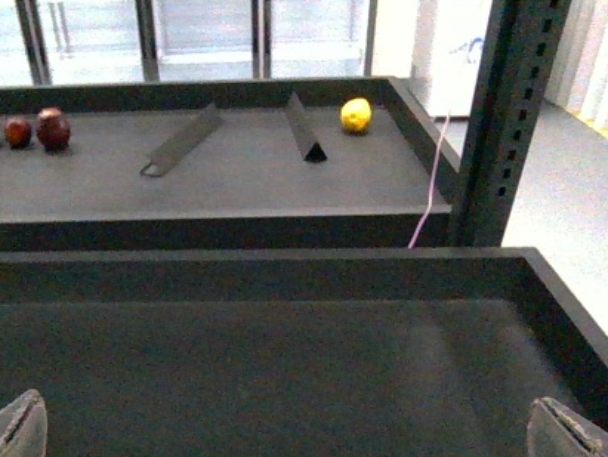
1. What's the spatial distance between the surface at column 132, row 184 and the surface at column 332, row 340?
57.6 centimetres
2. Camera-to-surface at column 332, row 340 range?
75.3 centimetres
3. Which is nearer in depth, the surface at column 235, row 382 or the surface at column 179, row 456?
the surface at column 179, row 456
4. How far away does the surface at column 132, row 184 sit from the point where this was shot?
113.0 centimetres
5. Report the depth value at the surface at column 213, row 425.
61.3 centimetres
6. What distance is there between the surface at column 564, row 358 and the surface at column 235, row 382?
38.3 centimetres
